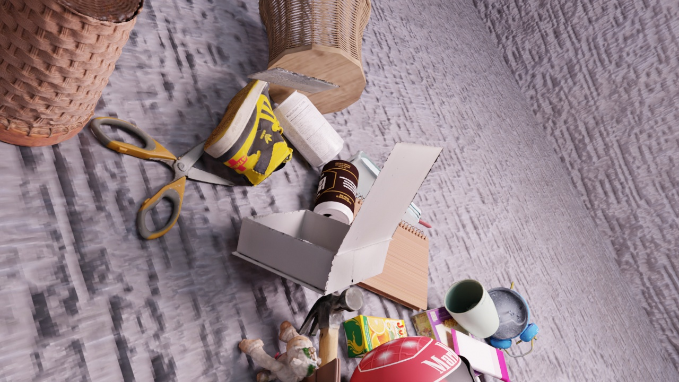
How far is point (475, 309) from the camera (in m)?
0.94
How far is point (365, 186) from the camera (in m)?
0.97
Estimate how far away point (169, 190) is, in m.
0.67
